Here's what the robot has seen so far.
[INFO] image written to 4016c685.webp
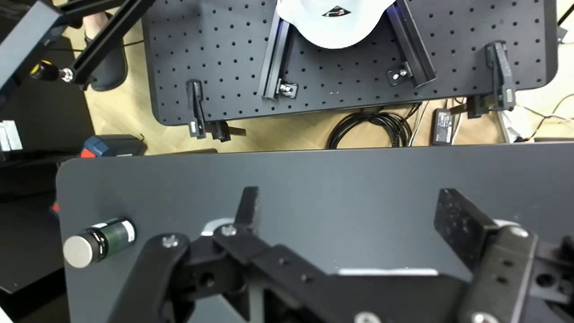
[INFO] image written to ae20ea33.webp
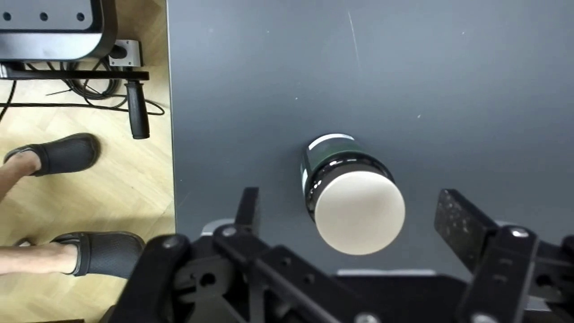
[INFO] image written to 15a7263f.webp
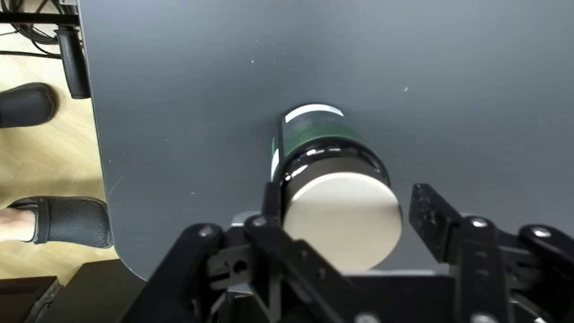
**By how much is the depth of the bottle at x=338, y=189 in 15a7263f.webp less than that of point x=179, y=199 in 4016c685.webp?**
502 mm

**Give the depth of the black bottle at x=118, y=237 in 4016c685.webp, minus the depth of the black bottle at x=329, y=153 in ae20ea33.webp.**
377 mm

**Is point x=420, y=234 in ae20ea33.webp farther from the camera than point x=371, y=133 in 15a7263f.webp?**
yes

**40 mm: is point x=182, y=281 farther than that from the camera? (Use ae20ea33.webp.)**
yes

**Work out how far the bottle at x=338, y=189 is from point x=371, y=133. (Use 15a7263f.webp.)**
132 mm

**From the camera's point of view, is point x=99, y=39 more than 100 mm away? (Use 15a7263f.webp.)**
yes

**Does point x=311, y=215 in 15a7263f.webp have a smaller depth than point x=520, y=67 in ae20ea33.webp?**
yes

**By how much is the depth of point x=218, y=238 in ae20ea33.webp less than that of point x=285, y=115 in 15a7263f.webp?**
141 mm

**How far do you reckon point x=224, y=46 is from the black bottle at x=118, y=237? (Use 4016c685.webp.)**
404 mm

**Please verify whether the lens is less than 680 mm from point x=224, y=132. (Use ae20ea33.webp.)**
yes

